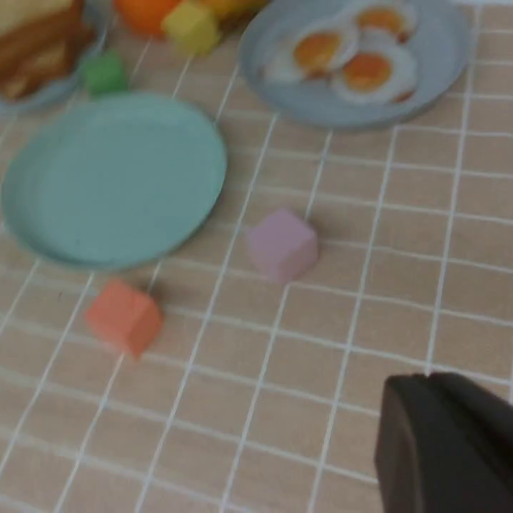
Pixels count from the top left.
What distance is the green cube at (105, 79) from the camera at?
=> 57 centimeters
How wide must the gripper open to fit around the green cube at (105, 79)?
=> 4 centimeters
